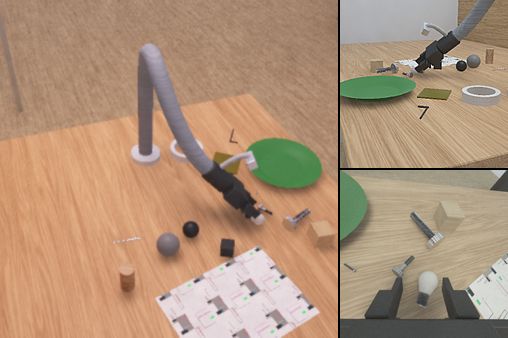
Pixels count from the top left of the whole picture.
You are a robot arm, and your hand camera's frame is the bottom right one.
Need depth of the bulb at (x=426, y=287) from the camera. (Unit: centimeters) Looks like 13.1 cm.
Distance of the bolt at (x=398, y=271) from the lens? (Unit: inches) The camera is 5.4 in from the bolt at (x=398, y=271).
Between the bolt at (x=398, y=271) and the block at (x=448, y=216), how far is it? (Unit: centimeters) Close to 13.9 cm.
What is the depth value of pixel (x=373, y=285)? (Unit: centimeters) Pixel (x=373, y=285) sits about 13.5 cm away.
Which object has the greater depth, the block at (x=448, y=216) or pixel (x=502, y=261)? Pixel (x=502, y=261) is the farther one.
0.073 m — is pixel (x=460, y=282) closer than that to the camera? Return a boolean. false
